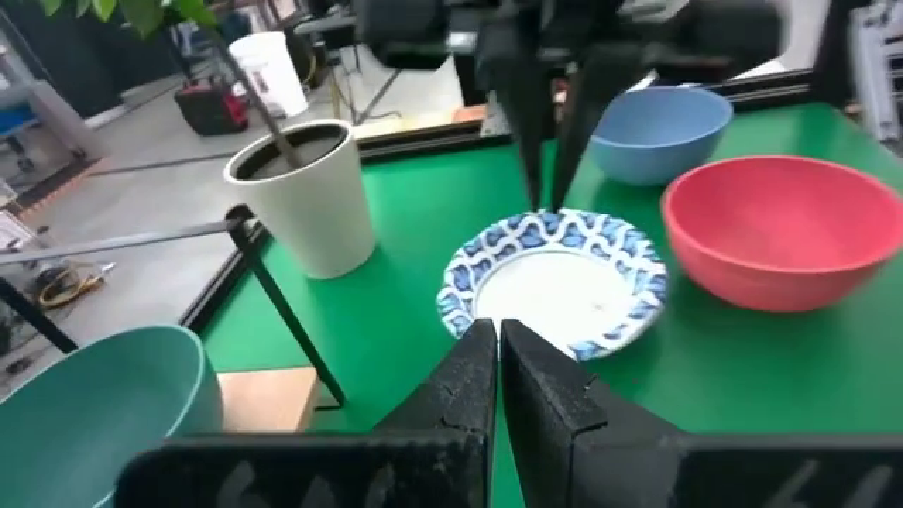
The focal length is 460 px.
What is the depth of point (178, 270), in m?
2.435
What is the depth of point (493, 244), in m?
0.438
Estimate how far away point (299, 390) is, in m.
0.332
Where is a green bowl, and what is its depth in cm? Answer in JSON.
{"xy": [127, 394], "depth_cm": 32.1}
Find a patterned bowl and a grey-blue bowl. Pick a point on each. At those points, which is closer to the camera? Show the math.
Patterned bowl: pixel (559, 270), depth ≈ 42.2 cm
Grey-blue bowl: pixel (663, 122), depth ≈ 54.6 cm
Depths: 42.2 < 54.6
Closer: patterned bowl
